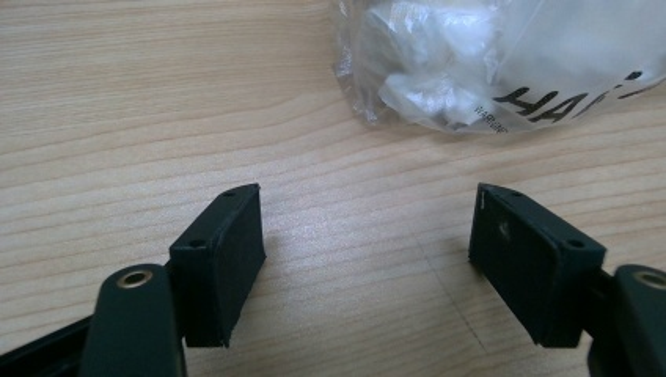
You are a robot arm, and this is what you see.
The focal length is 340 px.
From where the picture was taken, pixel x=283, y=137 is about 13.0 cm away.
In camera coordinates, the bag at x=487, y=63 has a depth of 10.1 cm.
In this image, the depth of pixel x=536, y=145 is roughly 12.7 cm.
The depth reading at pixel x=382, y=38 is 10.8 cm.
